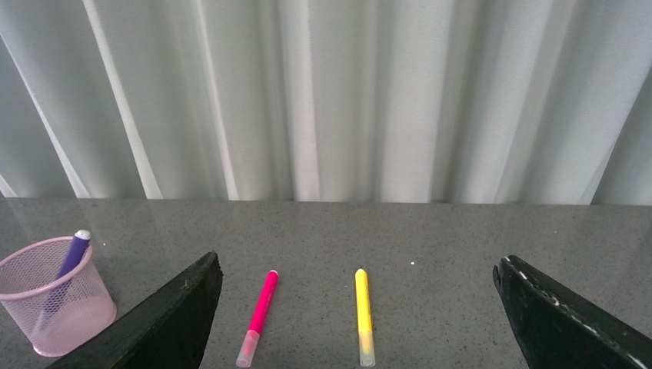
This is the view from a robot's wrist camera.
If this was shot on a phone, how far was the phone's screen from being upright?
28°
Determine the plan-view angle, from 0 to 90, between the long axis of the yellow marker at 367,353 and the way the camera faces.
3°
